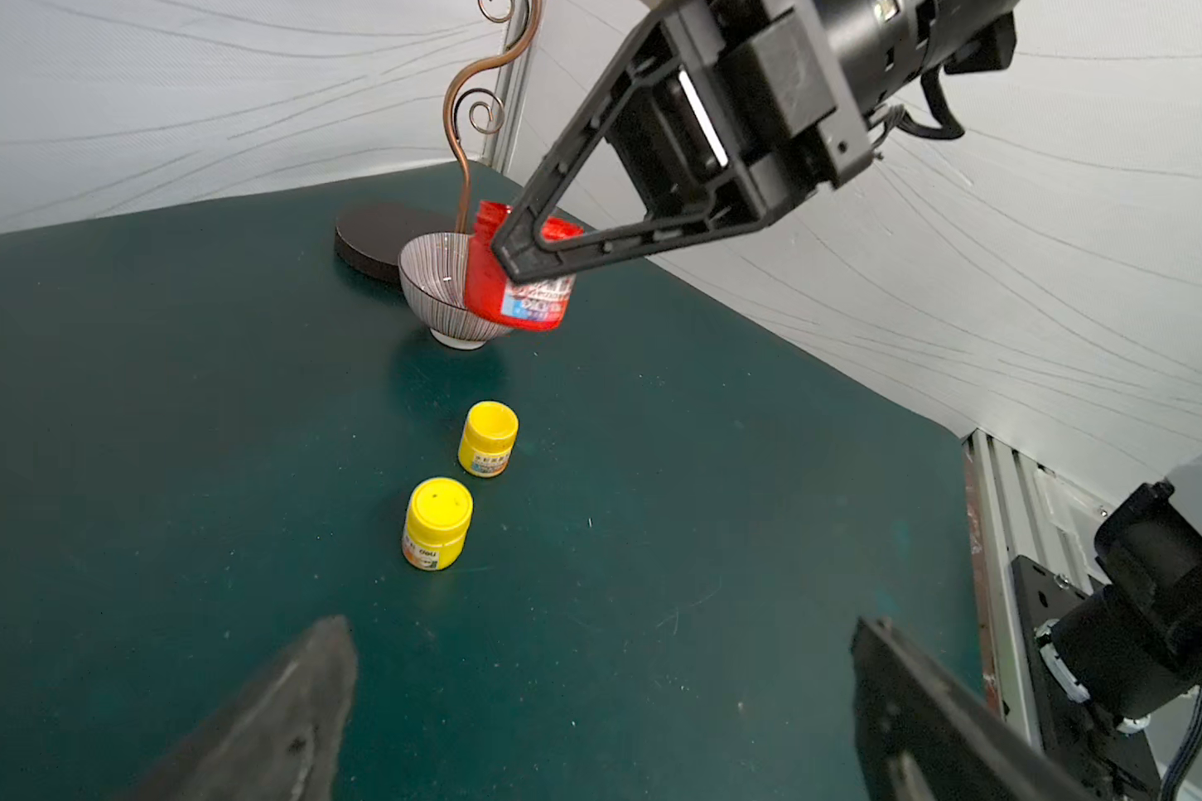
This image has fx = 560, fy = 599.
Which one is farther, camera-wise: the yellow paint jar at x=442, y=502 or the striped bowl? The striped bowl.
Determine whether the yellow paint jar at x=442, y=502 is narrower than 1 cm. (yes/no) No.
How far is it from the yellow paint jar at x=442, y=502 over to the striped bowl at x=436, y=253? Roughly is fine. 23 cm.
